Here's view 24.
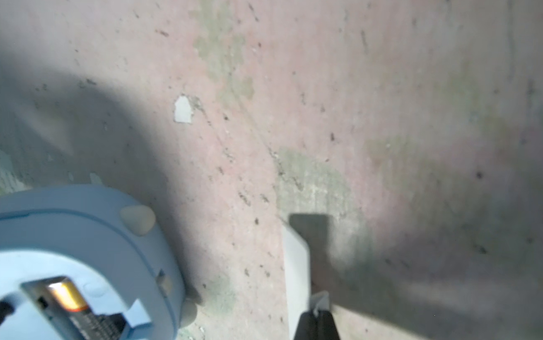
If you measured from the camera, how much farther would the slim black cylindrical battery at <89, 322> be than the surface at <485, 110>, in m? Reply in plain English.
Looks like 0.067 m.

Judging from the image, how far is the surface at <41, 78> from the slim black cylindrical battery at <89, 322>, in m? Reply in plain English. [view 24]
Looks like 0.125 m.

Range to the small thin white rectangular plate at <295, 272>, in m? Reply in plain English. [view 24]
It's about 0.103 m away.

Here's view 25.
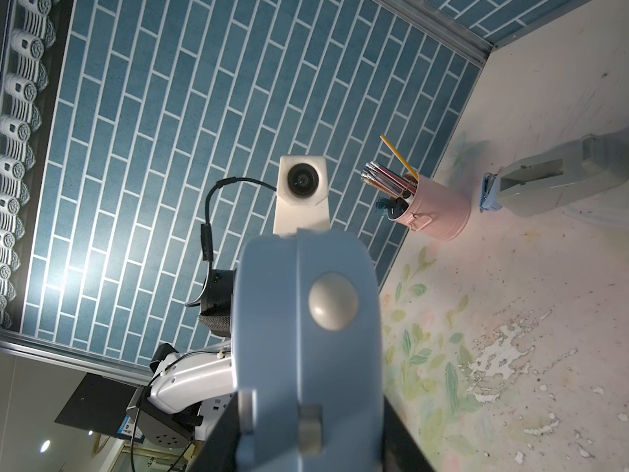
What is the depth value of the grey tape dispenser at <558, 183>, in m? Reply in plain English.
About 0.334 m.

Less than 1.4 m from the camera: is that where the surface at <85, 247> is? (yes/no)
yes

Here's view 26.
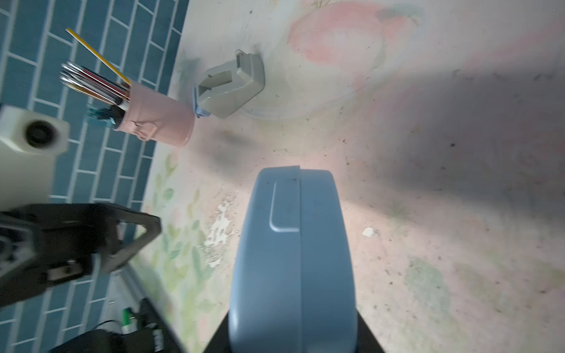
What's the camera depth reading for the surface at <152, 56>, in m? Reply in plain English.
About 0.564 m from the camera.

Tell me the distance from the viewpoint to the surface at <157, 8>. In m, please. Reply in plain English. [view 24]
Maybe 0.102 m.

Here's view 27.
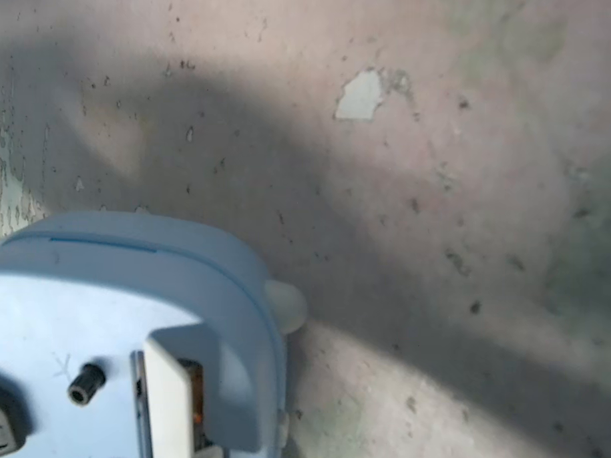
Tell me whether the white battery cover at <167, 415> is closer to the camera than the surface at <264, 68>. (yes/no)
yes

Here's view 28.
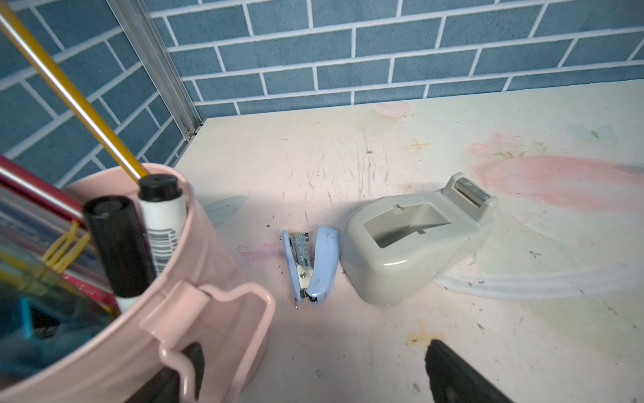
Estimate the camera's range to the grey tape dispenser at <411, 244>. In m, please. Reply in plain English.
Estimated at 0.146 m.

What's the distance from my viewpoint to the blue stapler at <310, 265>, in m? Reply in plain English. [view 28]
I'd say 0.174 m.

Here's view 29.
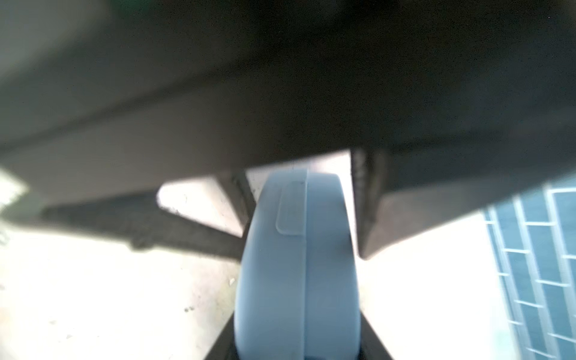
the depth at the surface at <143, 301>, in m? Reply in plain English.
0.115 m from the camera.

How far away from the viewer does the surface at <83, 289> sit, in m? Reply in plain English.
I'd estimate 0.103 m.

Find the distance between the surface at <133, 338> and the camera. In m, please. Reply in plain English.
0.112 m.

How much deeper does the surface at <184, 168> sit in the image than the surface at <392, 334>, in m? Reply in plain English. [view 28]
About 0.159 m.

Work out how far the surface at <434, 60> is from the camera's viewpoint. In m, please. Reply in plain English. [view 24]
It's 0.058 m away.

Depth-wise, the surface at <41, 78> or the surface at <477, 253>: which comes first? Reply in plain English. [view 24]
The surface at <477, 253> is nearer the lens.

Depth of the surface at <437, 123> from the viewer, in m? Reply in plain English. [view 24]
That's 0.062 m.

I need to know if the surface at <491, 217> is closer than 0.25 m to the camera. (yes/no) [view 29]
no

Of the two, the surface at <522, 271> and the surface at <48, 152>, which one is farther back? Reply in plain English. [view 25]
That's the surface at <48, 152>.

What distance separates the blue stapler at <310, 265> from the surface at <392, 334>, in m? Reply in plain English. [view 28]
Straight line: 0.073 m.

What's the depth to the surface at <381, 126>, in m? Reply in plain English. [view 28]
It's about 0.336 m away.

